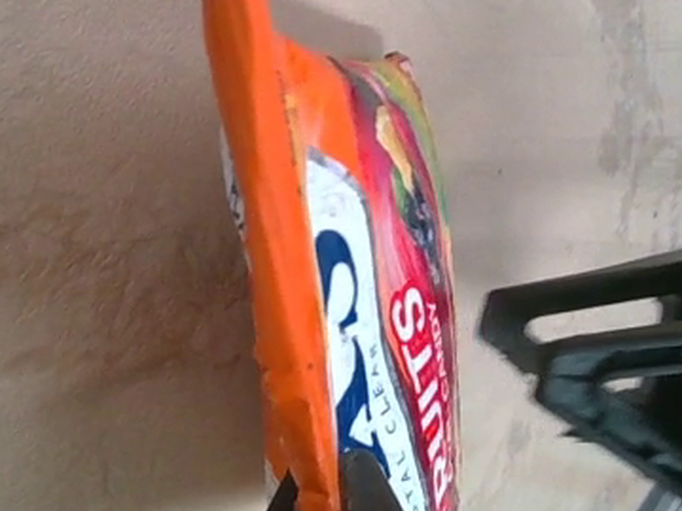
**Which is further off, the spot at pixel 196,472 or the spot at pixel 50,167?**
spot at pixel 196,472

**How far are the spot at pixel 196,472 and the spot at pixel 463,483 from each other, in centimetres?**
14.2

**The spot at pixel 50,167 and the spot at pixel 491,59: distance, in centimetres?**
18.5

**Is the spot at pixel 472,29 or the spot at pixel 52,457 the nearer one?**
spot at pixel 52,457

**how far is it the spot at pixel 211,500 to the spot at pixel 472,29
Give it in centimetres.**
17.8

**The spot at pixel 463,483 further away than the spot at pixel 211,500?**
Yes

